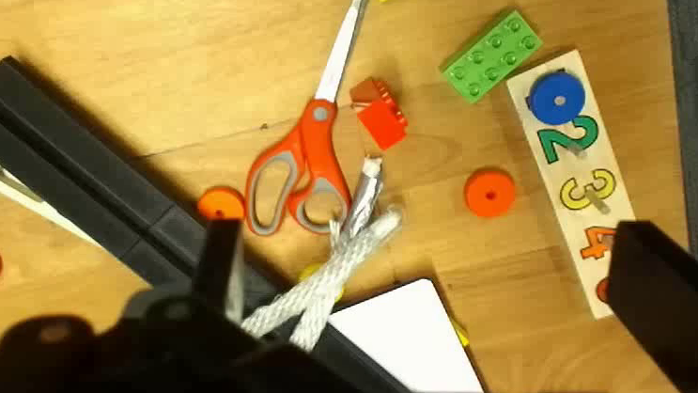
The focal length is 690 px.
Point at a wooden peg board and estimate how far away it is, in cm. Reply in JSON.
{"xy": [568, 186], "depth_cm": 51.3}
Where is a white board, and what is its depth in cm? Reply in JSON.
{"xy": [414, 337], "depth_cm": 53.9}
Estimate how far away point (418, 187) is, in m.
0.527
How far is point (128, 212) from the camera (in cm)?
50.6
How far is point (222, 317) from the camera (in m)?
0.115
